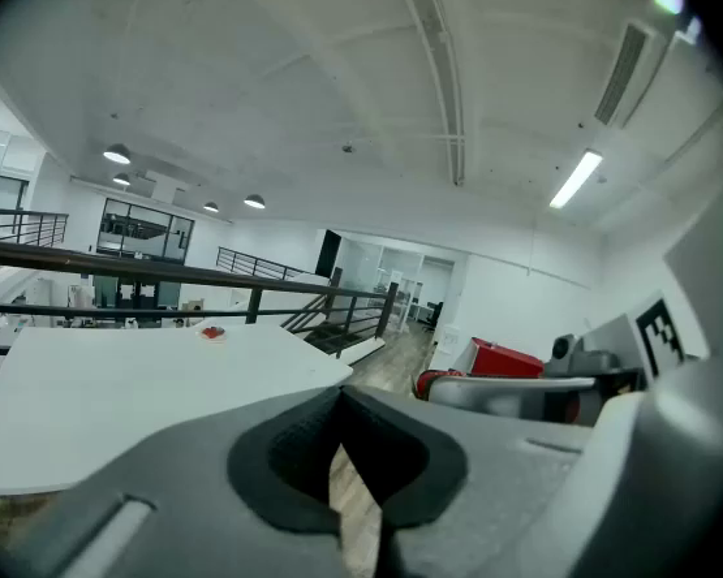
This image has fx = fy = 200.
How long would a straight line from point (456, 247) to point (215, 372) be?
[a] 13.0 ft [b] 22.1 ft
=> [a]
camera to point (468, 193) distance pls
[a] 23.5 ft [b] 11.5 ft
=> [b]
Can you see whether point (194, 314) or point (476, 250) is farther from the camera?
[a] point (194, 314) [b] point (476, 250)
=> [b]
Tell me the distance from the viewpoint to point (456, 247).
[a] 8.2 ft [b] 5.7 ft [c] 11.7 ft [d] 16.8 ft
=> [c]
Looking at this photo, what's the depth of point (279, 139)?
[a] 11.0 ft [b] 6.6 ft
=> [a]
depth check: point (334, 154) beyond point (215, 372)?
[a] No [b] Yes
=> [b]
